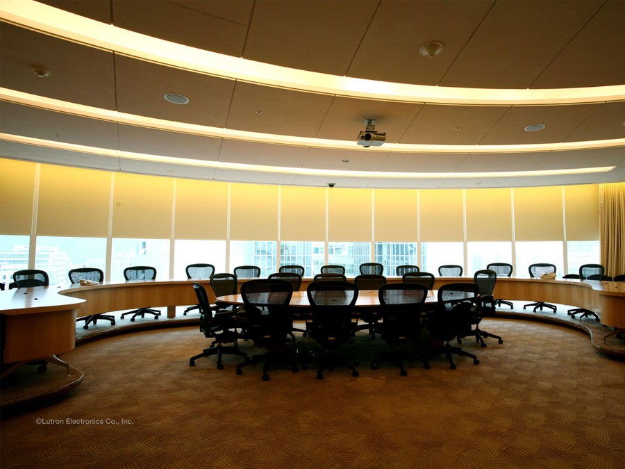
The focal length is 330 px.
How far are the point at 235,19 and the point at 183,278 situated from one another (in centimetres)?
608

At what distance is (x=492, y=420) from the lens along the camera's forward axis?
2.94 m

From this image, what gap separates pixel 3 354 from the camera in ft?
10.1

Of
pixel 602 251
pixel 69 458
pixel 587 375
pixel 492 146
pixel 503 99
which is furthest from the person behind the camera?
pixel 602 251

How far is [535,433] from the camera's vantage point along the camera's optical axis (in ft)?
8.87

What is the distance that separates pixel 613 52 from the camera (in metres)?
3.54

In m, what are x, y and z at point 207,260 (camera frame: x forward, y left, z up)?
(9.47, 3.02, -0.74)

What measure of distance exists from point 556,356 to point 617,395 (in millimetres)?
1422

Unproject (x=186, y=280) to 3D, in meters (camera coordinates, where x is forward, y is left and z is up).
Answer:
(7.22, 2.76, -1.00)

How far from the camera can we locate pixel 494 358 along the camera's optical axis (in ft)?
15.6

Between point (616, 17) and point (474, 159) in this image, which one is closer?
point (616, 17)

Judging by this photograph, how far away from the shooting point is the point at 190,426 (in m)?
2.84

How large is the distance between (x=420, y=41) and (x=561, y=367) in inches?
173

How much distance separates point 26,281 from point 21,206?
281 centimetres

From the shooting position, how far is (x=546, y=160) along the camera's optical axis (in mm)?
6977

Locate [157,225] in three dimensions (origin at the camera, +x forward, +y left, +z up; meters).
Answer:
(8.90, 4.17, 0.24)

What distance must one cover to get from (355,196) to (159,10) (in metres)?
7.94

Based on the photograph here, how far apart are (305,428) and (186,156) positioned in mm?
5622

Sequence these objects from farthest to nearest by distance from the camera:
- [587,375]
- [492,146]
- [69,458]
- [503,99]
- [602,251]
[602,251], [492,146], [503,99], [587,375], [69,458]

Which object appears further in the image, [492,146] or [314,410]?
[492,146]

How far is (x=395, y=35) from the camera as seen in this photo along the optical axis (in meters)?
3.33

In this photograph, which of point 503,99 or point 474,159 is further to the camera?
point 474,159

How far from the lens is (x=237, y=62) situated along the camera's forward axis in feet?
13.9
